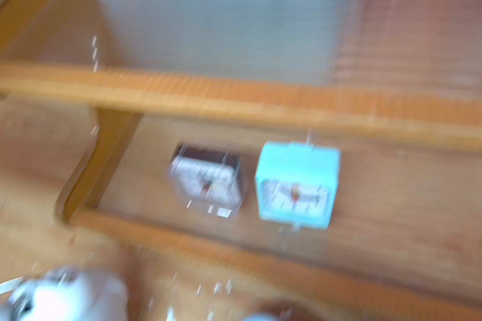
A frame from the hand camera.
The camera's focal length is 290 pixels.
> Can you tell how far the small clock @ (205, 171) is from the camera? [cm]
The scene depth at the small clock @ (205, 171) is 24.3 centimetres.
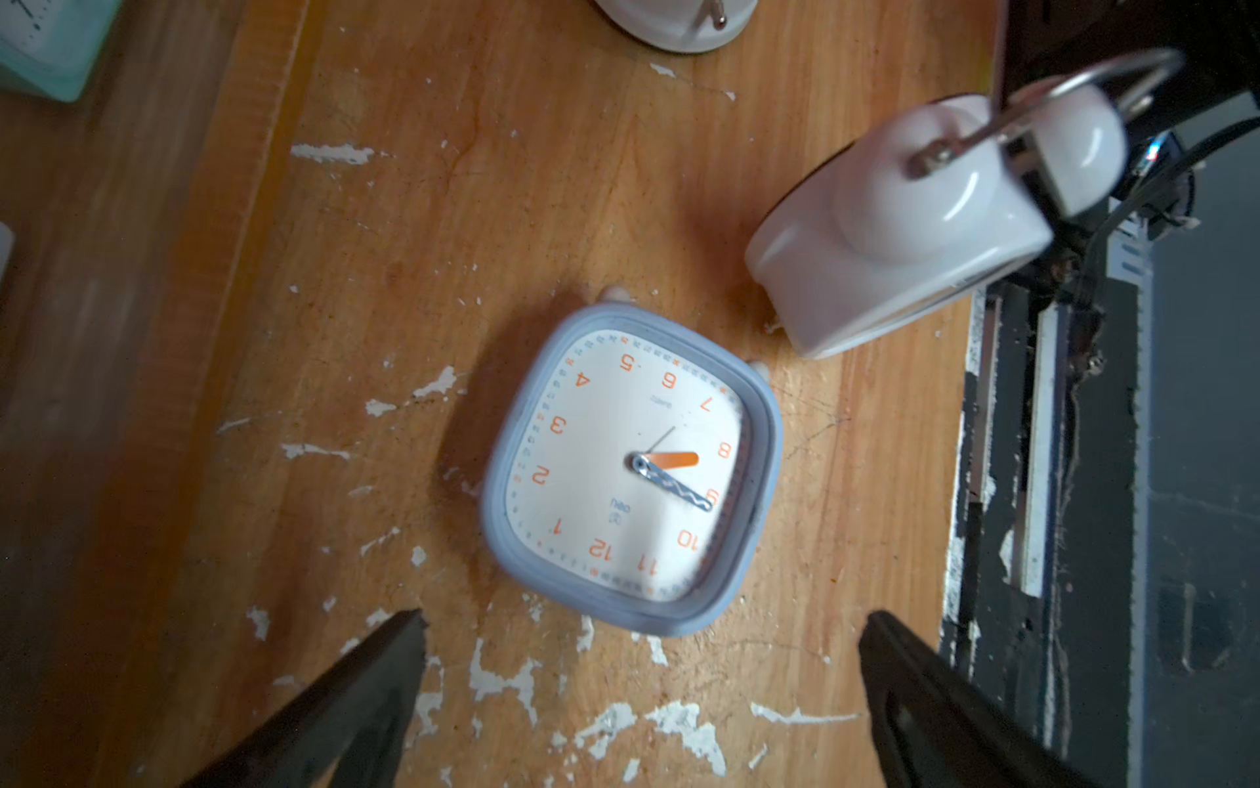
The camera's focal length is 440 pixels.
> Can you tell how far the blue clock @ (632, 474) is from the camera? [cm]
The scene depth at the blue clock @ (632, 474) is 15.7 centimetres.
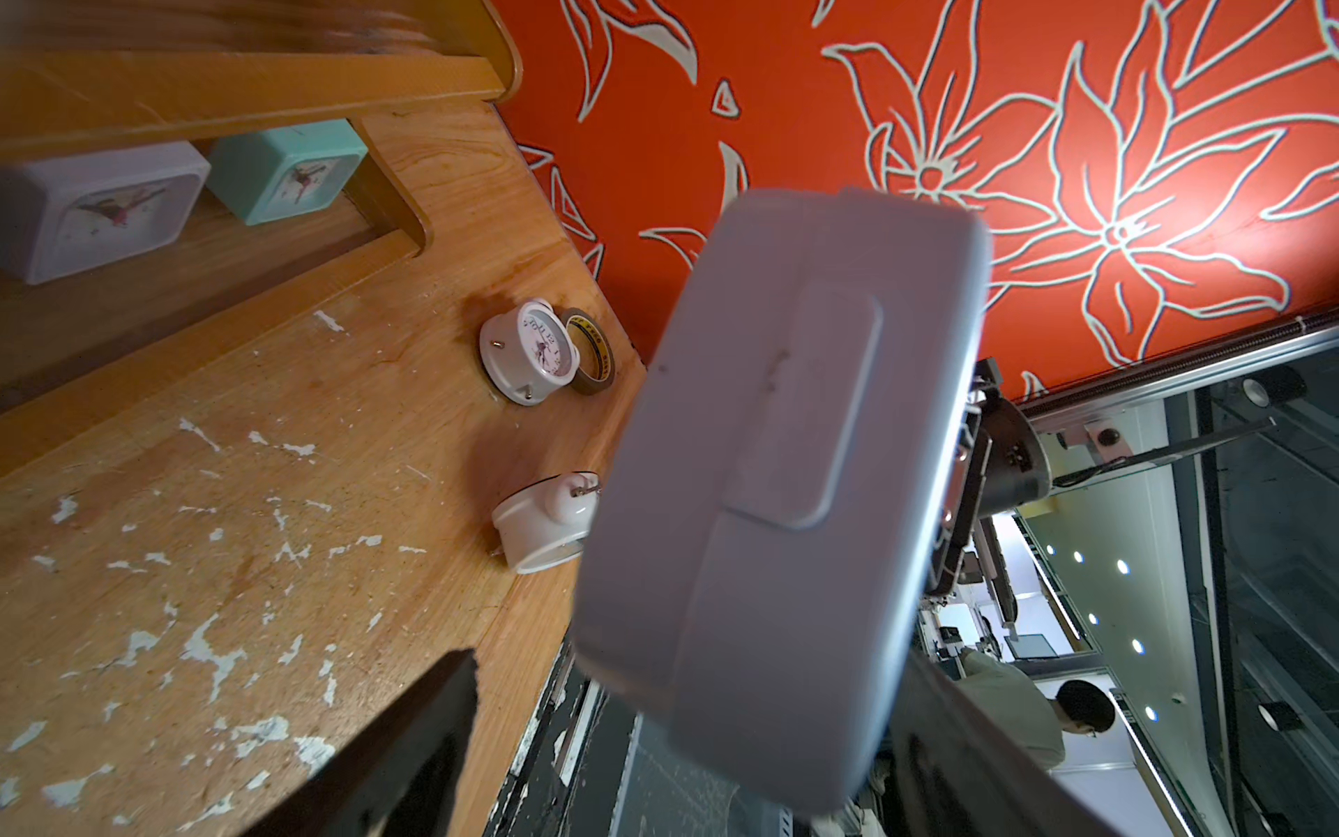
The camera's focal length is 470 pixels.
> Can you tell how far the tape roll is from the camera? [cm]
The scene depth at the tape roll is 58.1 centimetres.
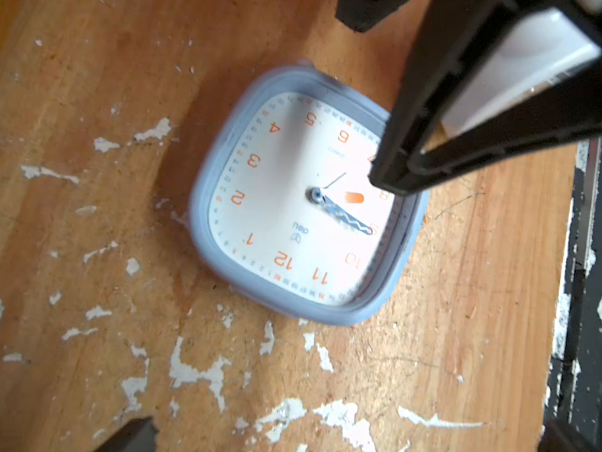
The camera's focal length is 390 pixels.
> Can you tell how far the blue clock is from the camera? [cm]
The scene depth at the blue clock is 16.8 centimetres.
